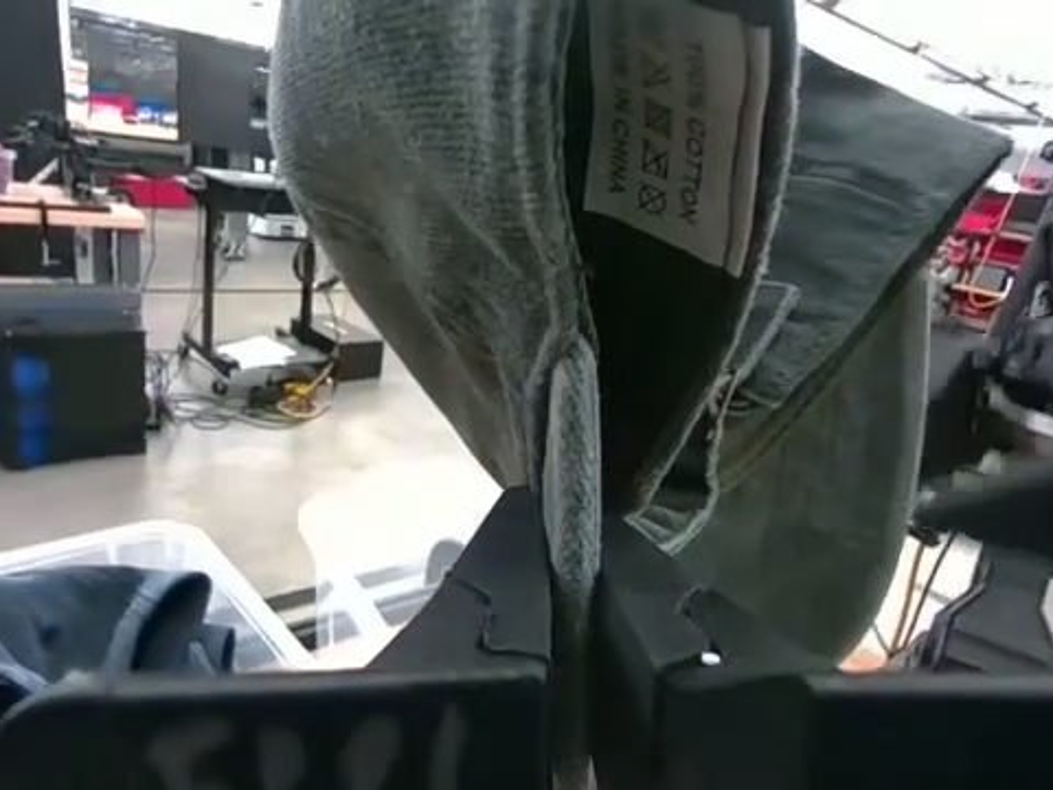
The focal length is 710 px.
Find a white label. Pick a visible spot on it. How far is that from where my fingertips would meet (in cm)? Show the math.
Where the fingertips would meet: pixel (563, 524), depth ≈ 11.0 cm
White label: pixel (670, 58), depth ≈ 9.7 cm
Ahead = object depth - fingertip depth = 9.7 - 11.0 = -1.3 cm
Right of the fingertips ≈ 1.3 cm
Down from the fingertips ≈ -6.6 cm
Straight-line distance = √(ahead² + right² + down²) = √((-1.3)² + 1.3² + (-6.6)²) = 6.9 cm
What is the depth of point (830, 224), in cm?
16.0
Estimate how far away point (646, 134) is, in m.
0.102
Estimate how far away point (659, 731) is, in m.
0.062
